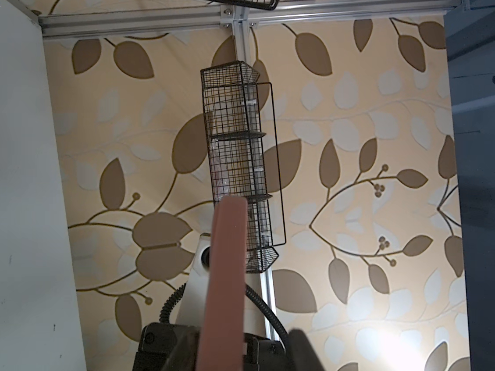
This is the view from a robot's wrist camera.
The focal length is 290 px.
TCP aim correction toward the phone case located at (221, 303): 1 cm left, 3 cm up.
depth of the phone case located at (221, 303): 7 cm.
